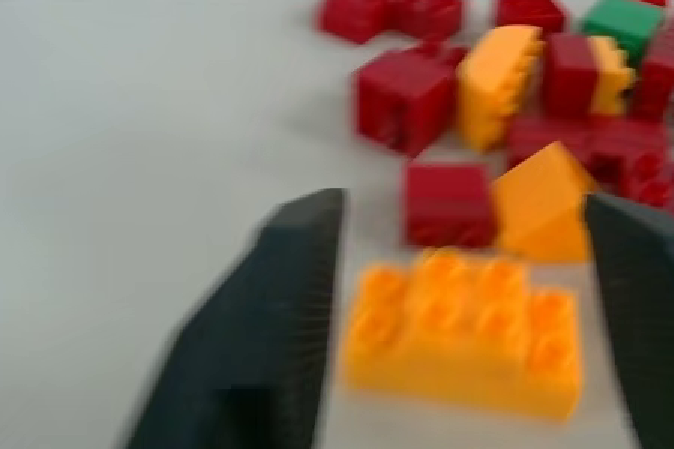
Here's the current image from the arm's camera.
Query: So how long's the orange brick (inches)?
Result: 2.5 inches
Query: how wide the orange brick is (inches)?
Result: 1.6 inches
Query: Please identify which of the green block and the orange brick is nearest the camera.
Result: The orange brick
